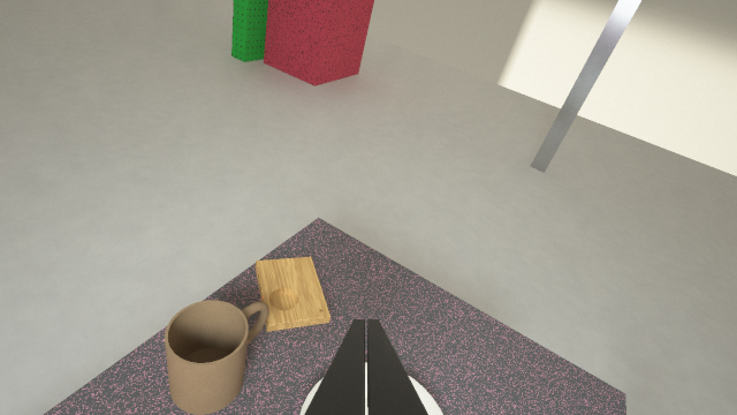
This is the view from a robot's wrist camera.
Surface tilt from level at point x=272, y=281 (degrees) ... 0°
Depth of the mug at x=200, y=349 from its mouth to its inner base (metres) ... 0.075 meters
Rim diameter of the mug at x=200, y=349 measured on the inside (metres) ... 0.066 meters
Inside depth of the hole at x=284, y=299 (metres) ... 0.012 meters
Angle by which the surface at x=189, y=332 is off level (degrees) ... 90°
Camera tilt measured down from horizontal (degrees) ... 34°
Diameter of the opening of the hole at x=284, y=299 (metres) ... 0.036 meters
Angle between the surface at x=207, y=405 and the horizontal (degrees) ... 90°
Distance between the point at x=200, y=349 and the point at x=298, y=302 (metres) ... 0.123 meters
